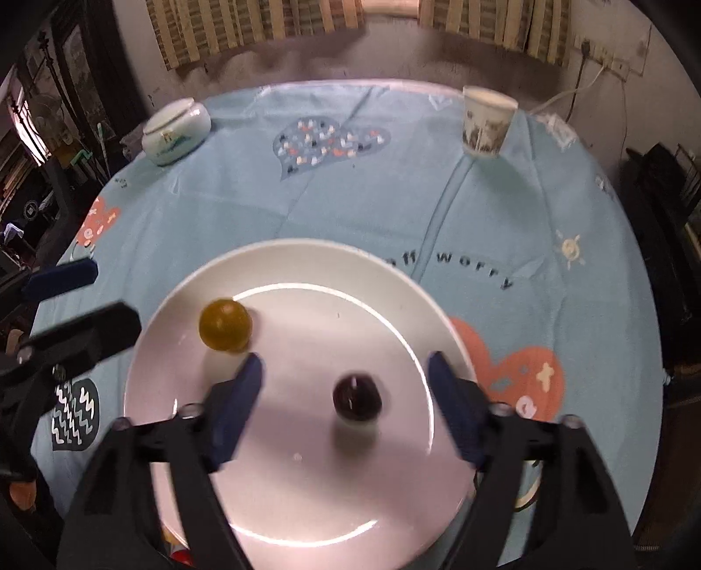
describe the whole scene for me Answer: a gripper is reaching over a big pale plate that holds a yellow-orange ball-shaped item and a dark one. the plate sits on a table with a light blue patterned cloth, and a patterned cup and a small lidded pot stand toward the back. behind the table there's a pale wall with striped fabric hanging at the top.
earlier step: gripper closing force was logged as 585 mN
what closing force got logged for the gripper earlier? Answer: 585 mN
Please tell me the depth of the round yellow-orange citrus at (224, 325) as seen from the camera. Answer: 16.8 centimeters
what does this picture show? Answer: it shows a gripper over a pale plate with two small round items on a table covered in blue cloth.
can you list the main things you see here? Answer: plate, two round fruit-like items, cup, lidded pot, tablecloth, gripper
